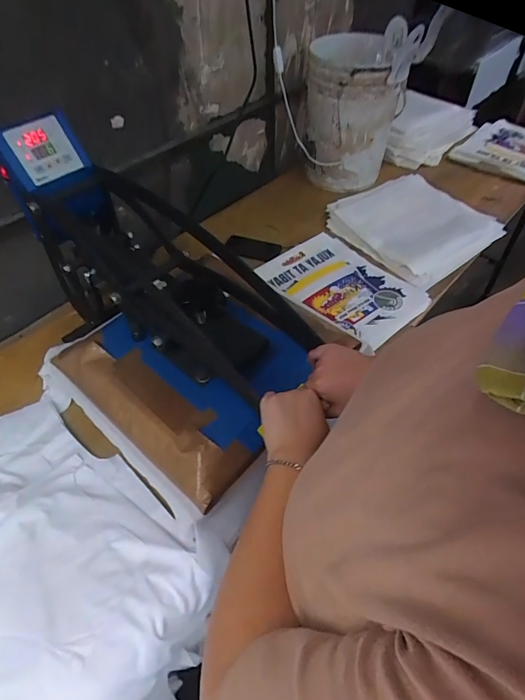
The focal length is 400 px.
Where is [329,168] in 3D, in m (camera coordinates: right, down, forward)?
(0.224, -0.603, 1.319)

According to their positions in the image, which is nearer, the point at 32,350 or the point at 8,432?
the point at 8,432

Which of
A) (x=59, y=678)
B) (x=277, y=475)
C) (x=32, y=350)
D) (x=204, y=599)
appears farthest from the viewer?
(x=32, y=350)

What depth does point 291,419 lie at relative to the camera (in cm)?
47.6

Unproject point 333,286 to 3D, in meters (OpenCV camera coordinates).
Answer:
(0.190, -0.170, 1.064)

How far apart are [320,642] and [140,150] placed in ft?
3.67

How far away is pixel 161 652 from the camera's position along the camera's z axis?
23.06 inches

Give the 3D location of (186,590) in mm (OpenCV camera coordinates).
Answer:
(-118, 373, 616)

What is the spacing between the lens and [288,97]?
140.4 centimetres

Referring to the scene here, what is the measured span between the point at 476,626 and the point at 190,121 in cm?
126.2

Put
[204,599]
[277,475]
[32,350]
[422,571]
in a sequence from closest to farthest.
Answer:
[422,571] → [277,475] → [204,599] → [32,350]

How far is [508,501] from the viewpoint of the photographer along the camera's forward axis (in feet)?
0.55

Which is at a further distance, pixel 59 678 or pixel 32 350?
pixel 32 350

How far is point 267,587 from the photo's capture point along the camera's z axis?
32.7 cm

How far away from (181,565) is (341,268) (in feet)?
2.70

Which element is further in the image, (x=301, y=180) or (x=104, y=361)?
(x=301, y=180)

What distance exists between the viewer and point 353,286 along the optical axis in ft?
3.49

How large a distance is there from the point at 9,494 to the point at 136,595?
298mm

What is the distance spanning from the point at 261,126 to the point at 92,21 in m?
0.79

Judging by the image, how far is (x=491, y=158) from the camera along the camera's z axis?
4.805ft

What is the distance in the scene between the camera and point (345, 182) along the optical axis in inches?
52.73

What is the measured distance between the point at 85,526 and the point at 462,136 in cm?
188.3

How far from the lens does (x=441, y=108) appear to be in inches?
58.58
